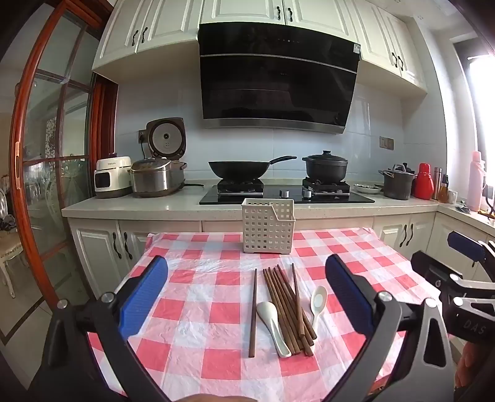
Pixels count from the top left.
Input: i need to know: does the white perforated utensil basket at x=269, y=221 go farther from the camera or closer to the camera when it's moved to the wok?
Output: farther
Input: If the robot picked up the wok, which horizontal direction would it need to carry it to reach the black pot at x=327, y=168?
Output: right
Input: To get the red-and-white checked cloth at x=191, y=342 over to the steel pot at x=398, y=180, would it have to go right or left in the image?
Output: right
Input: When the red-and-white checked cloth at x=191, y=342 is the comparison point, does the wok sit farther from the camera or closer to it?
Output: farther
